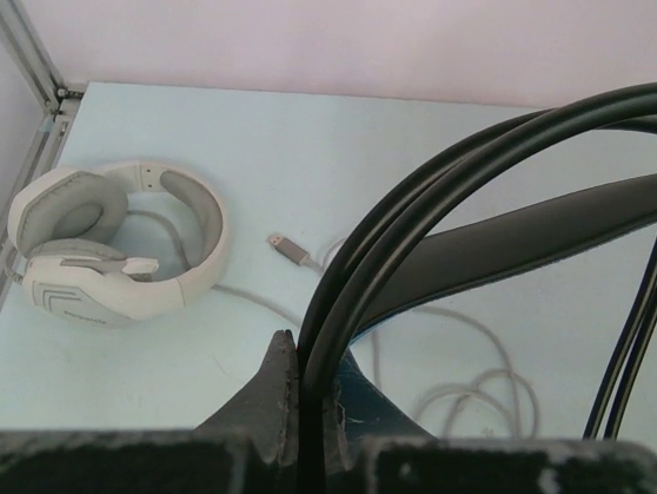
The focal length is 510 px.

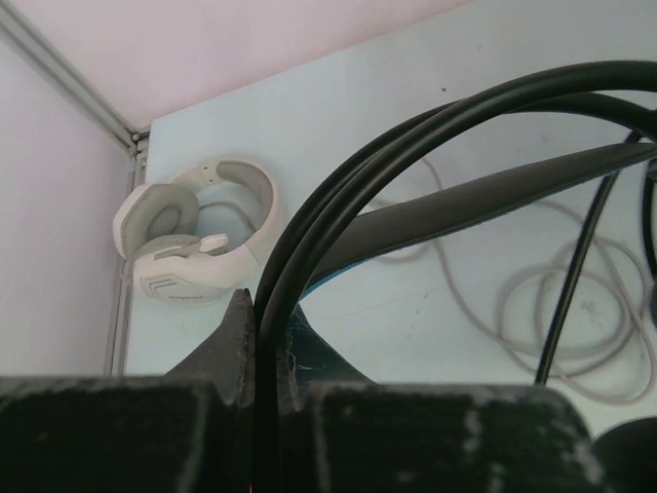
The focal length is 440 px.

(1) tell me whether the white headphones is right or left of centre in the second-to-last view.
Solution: left
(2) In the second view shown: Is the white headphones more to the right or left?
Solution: left
